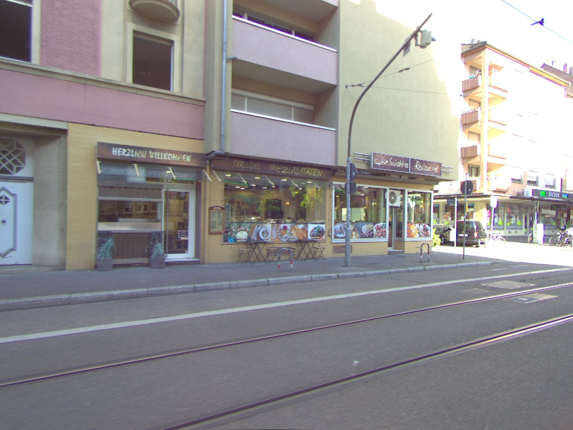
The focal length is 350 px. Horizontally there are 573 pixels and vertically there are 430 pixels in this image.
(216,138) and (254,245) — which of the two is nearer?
(216,138)

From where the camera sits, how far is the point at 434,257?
1411cm

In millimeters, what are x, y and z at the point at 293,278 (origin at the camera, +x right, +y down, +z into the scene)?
(182, 1614, 9294)

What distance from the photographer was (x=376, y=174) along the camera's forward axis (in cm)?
1470

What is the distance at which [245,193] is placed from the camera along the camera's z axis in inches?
690

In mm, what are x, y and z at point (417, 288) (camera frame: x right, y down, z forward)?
(2919, 1573, 8007)

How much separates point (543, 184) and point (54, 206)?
42.7 meters

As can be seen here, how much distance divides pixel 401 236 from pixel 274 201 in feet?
19.6

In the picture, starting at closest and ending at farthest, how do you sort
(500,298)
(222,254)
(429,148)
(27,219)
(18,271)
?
(500,298) < (18,271) < (27,219) < (222,254) < (429,148)

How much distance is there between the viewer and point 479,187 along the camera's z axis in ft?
99.1

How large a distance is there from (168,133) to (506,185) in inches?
1256

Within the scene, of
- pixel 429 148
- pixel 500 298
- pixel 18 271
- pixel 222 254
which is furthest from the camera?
pixel 429 148

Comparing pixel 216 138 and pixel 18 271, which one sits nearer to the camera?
pixel 18 271

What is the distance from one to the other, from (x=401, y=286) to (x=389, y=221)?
8652mm

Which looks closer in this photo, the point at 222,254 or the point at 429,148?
the point at 222,254

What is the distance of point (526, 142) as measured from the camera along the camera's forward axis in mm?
35361

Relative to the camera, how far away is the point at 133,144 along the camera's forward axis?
31.7 feet

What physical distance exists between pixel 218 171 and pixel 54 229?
4.77 meters

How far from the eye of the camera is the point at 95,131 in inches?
366

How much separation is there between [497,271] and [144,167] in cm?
1112

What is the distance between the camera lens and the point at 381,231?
50.5 feet

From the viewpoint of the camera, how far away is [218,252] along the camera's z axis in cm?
1127

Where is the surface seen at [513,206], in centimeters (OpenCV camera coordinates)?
(2121, -77, 3402)
